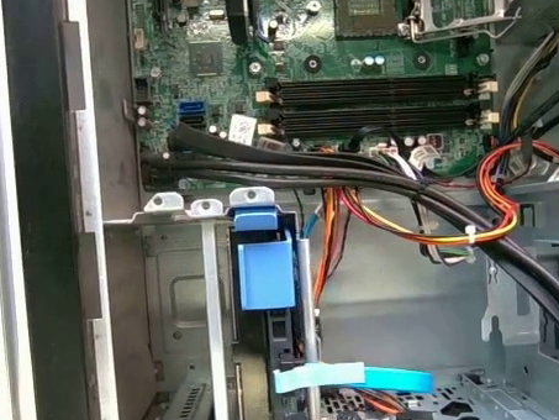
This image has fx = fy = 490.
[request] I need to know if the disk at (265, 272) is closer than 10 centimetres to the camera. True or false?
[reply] False.
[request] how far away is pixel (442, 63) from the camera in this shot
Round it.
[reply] 34 centimetres.
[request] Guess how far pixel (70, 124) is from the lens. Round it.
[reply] 18 centimetres.
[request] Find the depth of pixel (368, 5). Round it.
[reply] 34 centimetres.
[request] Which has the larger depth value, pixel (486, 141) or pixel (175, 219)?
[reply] Pixel (486, 141).
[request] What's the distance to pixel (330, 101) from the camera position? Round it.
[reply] 33 centimetres.
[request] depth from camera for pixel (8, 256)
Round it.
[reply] 34 centimetres.
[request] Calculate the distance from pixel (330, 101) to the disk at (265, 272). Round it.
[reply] 17 centimetres.
